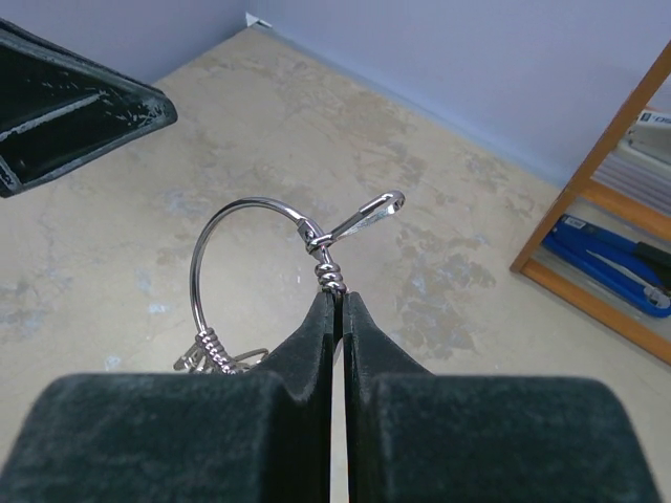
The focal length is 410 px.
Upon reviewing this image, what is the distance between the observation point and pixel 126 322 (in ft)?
1.471

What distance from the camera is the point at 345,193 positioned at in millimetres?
544

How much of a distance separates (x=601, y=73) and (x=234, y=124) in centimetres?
47.7

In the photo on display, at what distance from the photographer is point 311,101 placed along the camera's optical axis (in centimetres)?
63.9

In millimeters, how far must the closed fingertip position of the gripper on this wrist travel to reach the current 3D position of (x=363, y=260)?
343

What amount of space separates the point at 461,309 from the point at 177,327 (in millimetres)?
313

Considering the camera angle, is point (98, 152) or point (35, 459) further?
point (98, 152)

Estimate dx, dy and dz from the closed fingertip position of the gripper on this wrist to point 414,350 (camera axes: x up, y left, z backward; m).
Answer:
(-0.083, -0.077, -0.286)

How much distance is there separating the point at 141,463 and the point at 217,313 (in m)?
0.445

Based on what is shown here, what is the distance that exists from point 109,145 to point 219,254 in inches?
11.86

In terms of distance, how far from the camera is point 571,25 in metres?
0.447

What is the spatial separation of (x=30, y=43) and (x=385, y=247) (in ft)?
1.267

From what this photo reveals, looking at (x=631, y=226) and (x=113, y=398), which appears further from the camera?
(x=631, y=226)

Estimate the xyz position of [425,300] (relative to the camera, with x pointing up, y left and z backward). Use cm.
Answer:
(-4.9, -9.3, -46.6)

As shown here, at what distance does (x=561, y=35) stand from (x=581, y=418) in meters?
0.552

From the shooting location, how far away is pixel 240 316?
0.454 m

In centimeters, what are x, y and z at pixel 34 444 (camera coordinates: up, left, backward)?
(-1.4, 2.4, -3.1)

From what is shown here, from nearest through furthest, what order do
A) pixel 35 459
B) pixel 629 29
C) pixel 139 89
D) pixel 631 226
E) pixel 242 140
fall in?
pixel 35 459 → pixel 139 89 → pixel 629 29 → pixel 631 226 → pixel 242 140

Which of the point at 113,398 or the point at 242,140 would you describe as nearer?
the point at 113,398

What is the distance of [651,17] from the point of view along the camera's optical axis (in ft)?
1.310

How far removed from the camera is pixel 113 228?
51.2 centimetres

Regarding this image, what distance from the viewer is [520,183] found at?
555mm

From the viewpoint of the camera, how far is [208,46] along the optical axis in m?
0.750

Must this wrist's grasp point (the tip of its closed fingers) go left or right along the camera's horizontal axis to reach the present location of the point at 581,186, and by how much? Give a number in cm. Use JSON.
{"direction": "right", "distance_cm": 20.1}

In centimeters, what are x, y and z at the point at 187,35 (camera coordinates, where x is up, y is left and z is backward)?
(38.4, 26.9, -70.5)

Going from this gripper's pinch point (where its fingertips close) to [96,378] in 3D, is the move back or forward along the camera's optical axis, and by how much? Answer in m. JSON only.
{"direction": "back", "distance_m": 0.115}

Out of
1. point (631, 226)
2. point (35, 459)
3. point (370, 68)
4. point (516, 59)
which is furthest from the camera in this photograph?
point (370, 68)
